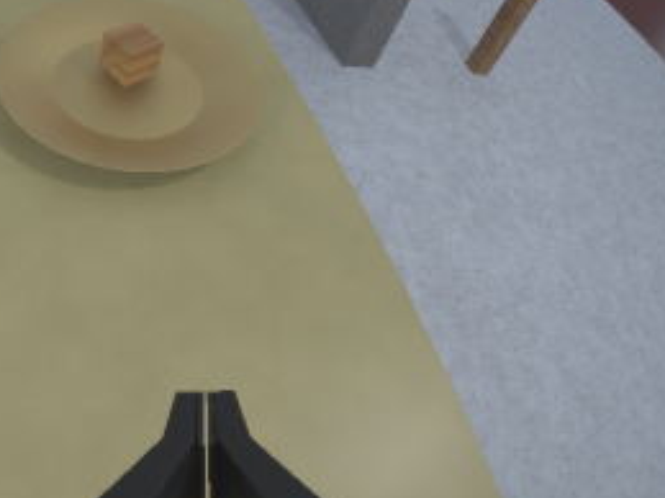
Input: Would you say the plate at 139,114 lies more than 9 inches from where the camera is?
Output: Yes
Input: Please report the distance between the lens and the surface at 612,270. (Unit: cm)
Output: 181.3 centimeters
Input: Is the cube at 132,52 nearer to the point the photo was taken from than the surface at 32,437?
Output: No
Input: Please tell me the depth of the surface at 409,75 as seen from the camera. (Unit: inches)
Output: 76.6 inches
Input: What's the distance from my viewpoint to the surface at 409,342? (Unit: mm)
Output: 439 millimeters
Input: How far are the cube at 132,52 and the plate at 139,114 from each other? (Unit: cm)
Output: 5.4 centimeters
